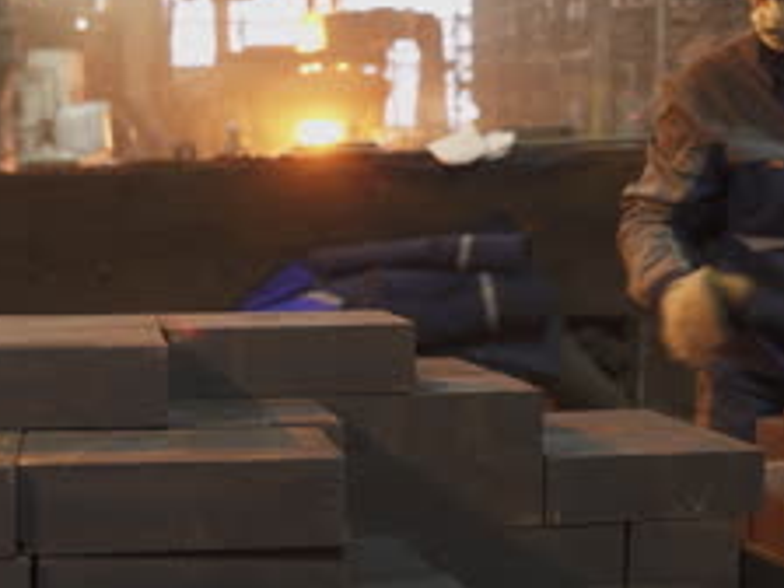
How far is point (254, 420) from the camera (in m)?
2.58
